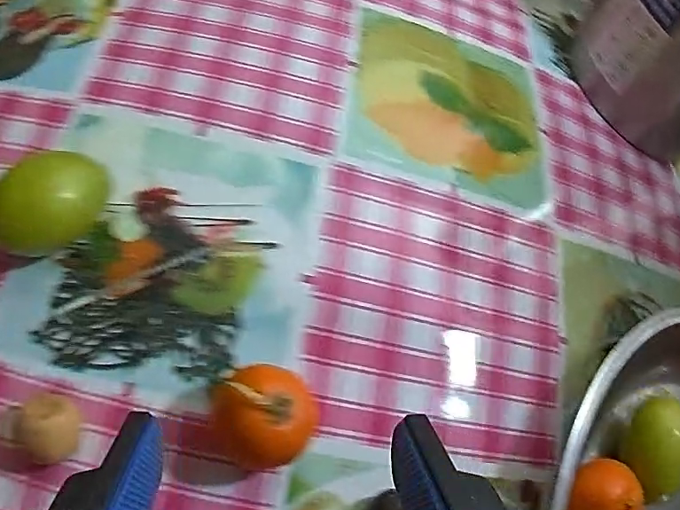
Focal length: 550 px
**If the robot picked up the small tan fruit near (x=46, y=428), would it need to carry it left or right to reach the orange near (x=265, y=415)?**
right

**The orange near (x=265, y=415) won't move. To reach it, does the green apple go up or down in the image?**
down

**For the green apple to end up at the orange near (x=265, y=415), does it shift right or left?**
right

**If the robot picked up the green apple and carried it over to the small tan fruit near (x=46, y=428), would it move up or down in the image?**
down

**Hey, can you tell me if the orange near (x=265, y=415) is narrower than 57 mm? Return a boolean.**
true

